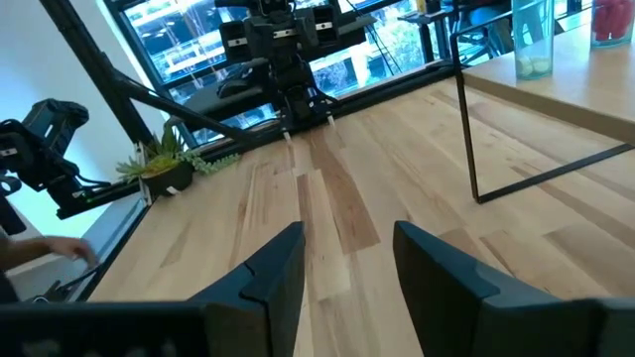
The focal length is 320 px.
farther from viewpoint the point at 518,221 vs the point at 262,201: The point at 262,201
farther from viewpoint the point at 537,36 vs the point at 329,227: The point at 329,227
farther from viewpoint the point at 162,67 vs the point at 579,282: The point at 162,67
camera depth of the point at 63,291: 423 millimeters
